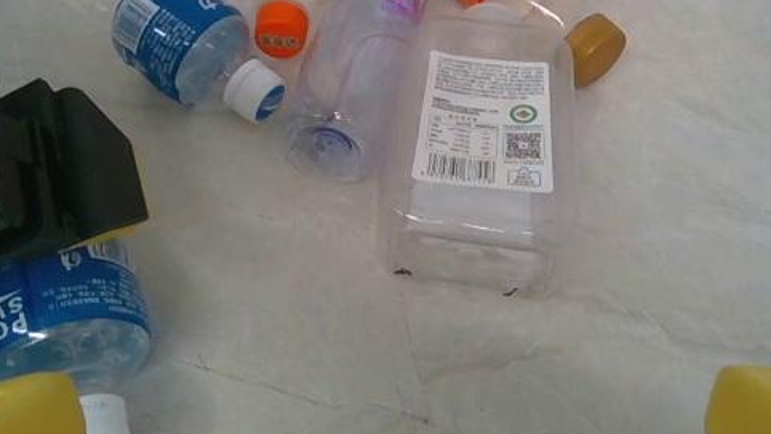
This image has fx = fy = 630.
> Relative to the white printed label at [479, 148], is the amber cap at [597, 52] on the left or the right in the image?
Right.
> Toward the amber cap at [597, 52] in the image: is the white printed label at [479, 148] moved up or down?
Up.
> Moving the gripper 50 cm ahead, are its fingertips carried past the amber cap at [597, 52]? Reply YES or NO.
YES.
